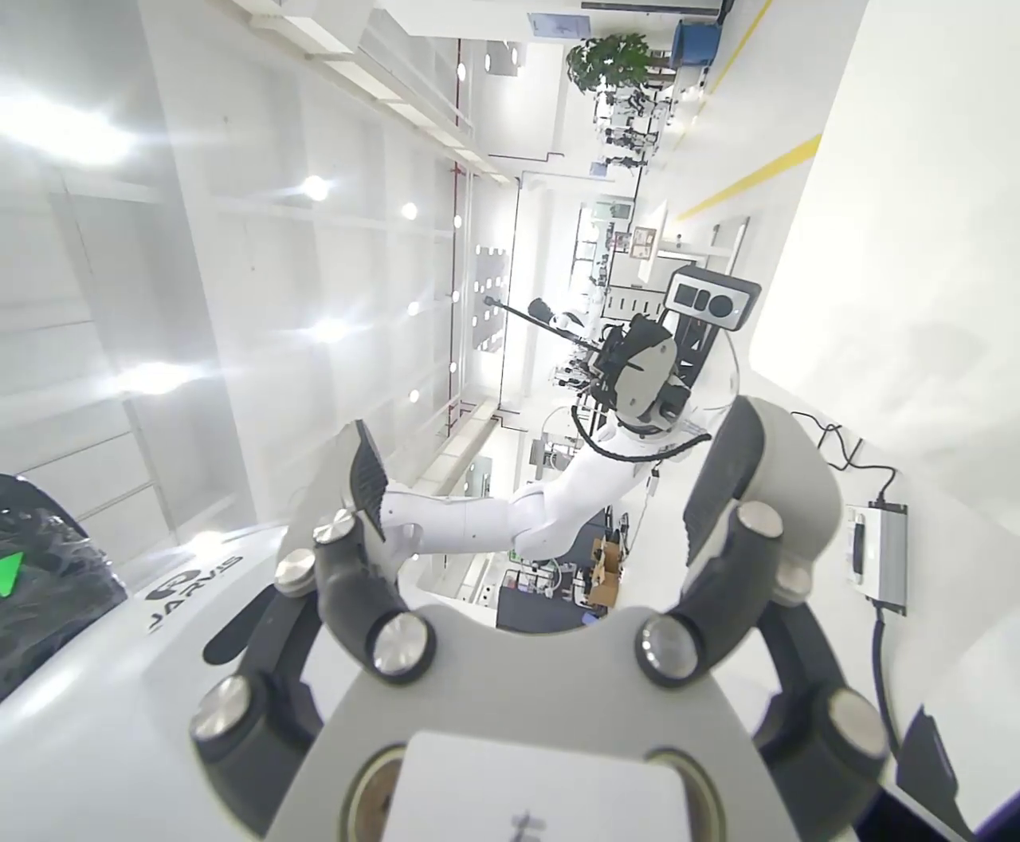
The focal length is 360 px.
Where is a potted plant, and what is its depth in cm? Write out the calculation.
Pixel: (621, 60)
Edge pixels: (567, 66), (653, 57)
Size in pixels = sqrt((653 - 567)^2 + (66 - 57)^2) = 86 px
Actual size ≈ 103.8 cm
Distance = focal length * actual size / size in pixels = 360 * 103.8 / 86 = 434.5 cm
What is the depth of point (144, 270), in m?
3.579
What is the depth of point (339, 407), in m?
5.700
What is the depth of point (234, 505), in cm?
478.4
